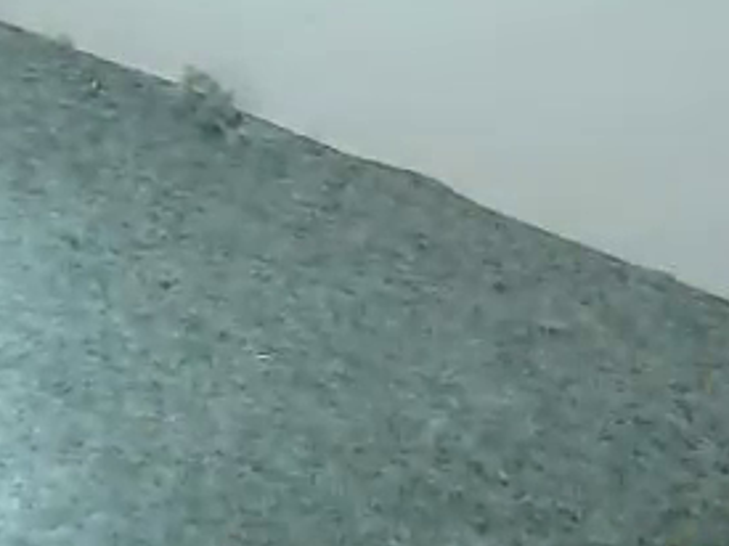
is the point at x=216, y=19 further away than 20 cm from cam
yes

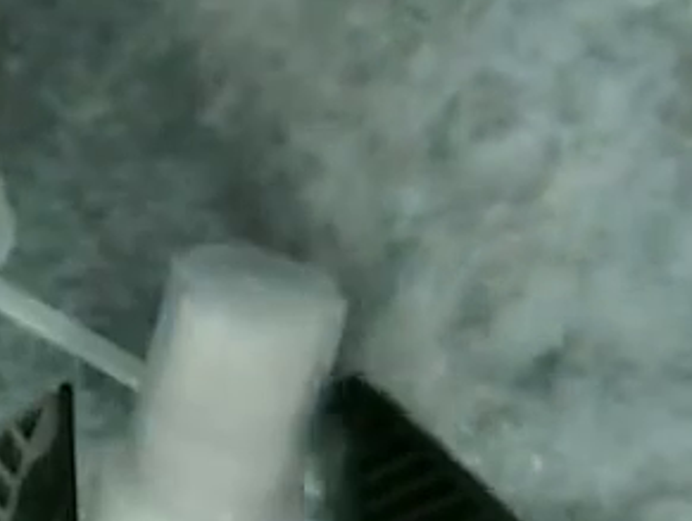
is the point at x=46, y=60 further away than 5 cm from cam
yes

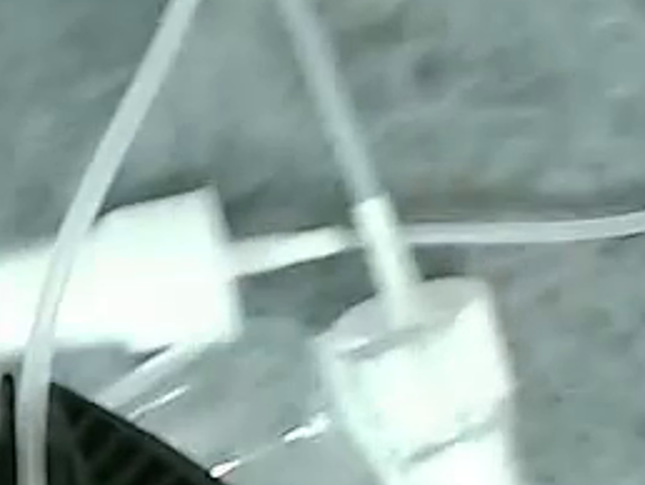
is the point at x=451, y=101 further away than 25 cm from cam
no

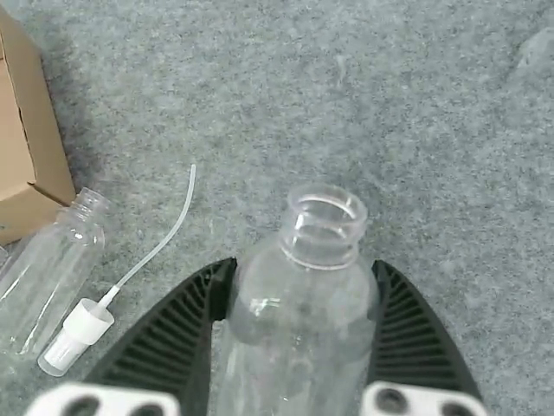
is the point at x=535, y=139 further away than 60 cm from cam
no

